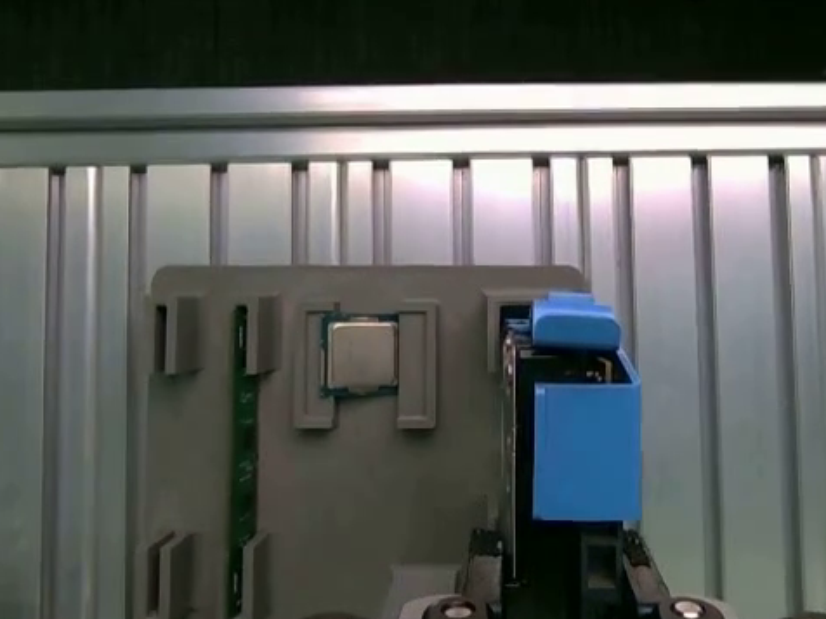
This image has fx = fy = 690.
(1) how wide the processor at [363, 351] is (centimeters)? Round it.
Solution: 3 centimeters
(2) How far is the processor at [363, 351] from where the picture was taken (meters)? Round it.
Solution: 0.31 meters
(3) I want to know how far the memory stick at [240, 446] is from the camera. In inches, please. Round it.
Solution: 12 inches
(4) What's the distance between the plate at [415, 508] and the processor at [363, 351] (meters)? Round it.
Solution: 0.08 meters
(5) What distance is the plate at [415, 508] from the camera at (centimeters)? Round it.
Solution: 32 centimeters
